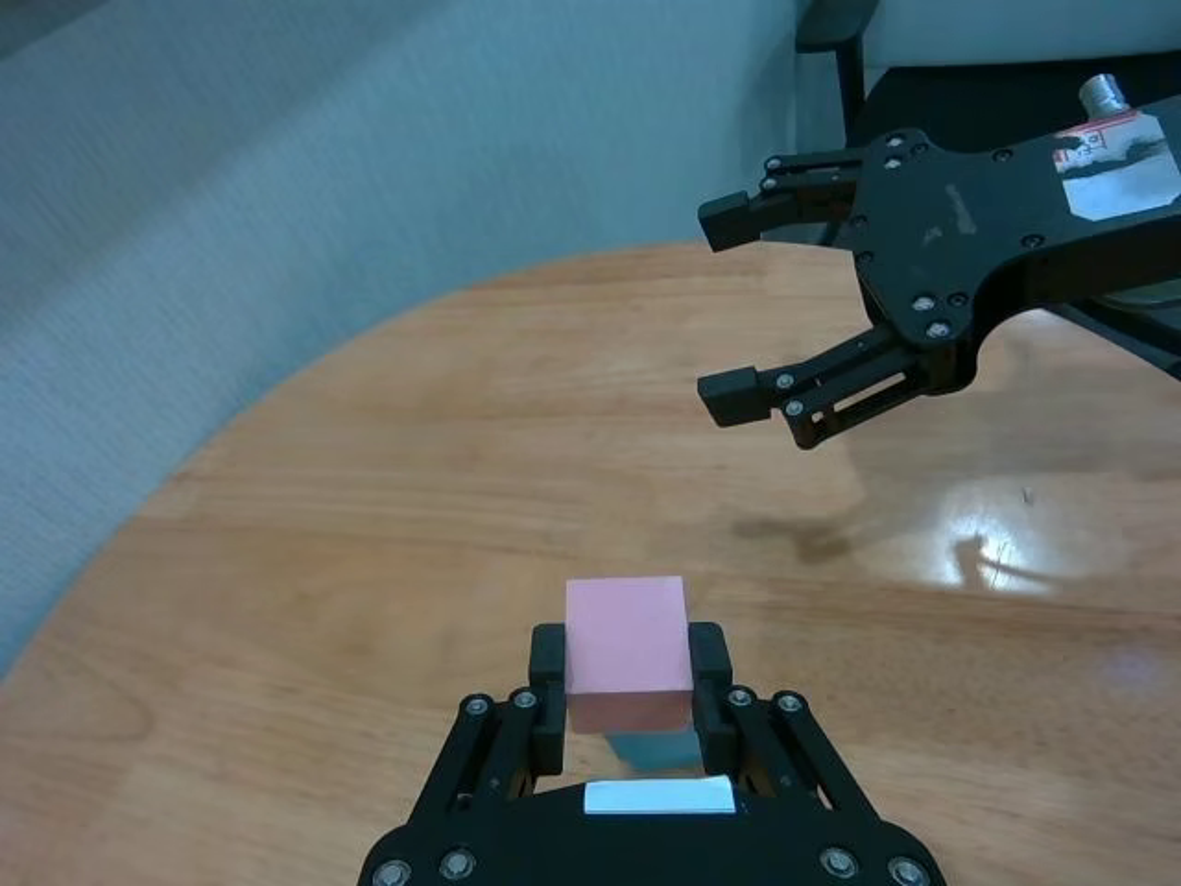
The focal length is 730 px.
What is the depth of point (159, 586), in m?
0.39
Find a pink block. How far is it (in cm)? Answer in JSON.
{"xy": [630, 672], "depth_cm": 17.0}
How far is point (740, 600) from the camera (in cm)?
29.6
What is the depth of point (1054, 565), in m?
0.27
